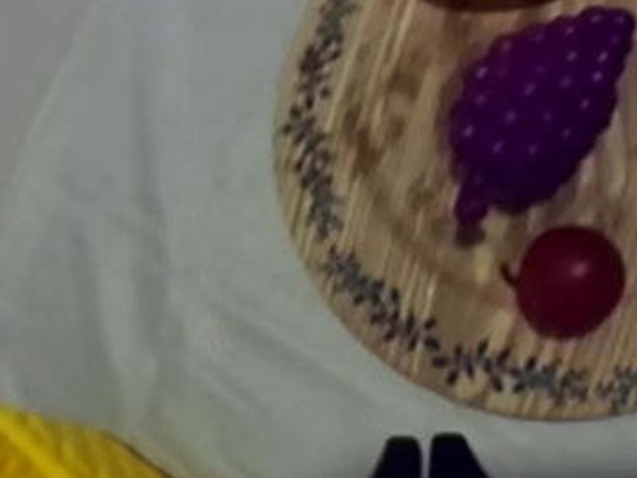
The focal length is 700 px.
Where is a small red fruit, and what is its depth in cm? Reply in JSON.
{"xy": [571, 280], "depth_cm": 31.4}
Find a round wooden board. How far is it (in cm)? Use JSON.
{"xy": [378, 149], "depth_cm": 39.3}
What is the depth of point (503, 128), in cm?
32.5
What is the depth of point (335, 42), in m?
0.404
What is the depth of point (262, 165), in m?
0.425
